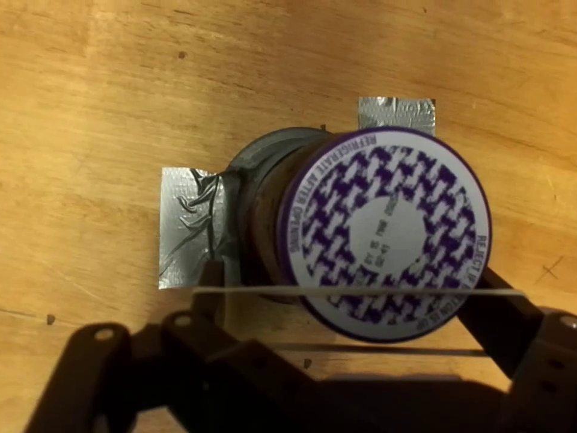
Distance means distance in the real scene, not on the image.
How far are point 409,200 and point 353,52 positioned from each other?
0.160 metres

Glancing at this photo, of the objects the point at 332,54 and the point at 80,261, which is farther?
the point at 332,54

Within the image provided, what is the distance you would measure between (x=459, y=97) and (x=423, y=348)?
157 mm

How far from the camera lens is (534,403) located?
0.083 m

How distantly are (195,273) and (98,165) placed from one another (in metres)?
0.083

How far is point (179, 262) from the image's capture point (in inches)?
9.95

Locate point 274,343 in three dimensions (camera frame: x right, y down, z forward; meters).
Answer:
(-0.009, 0.076, 0.265)

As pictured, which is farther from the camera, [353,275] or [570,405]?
[353,275]

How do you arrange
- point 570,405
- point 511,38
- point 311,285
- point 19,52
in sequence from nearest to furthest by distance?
point 570,405 < point 311,285 < point 19,52 < point 511,38

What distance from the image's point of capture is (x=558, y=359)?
0.097m

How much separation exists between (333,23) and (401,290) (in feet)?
0.616

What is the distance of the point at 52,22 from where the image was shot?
23.6 cm

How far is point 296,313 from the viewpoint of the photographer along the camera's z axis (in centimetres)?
26.8

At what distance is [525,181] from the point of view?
0.289m

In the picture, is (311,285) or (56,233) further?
(56,233)

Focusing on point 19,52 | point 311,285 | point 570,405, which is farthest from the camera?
point 19,52

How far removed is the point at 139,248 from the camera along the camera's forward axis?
249mm

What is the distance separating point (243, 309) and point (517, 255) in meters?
0.176

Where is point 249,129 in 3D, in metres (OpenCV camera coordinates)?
(-0.023, -0.051, 0.257)

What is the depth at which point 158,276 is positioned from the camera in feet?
0.824

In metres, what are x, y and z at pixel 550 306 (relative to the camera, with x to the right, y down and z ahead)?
(0.167, 0.058, 0.294)

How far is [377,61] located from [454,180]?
0.156 meters

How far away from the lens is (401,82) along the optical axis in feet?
0.893
